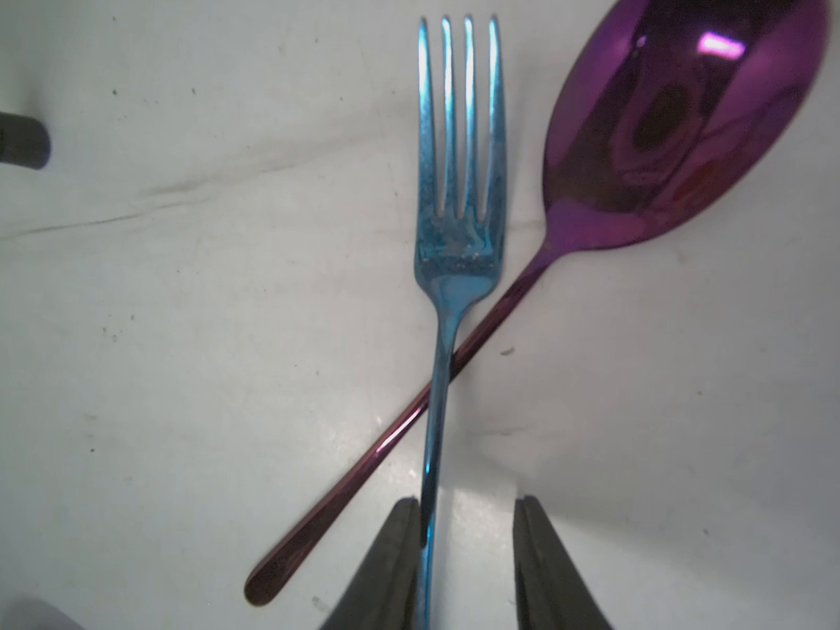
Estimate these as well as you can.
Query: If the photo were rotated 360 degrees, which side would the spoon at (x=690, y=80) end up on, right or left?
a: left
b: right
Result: b
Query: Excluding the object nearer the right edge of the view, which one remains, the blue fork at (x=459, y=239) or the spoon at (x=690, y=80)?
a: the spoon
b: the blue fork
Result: b
